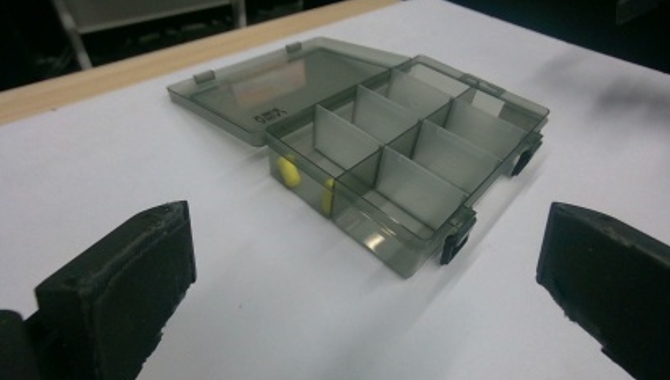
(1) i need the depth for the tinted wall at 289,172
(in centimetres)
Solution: 24.7cm
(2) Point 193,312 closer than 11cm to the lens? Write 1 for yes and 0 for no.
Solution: 0
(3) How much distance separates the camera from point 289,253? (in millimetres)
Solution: 221mm
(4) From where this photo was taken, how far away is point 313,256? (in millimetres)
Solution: 222mm
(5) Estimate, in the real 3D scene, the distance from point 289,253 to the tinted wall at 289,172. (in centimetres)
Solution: 5.8cm
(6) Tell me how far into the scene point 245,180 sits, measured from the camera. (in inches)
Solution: 10.3in
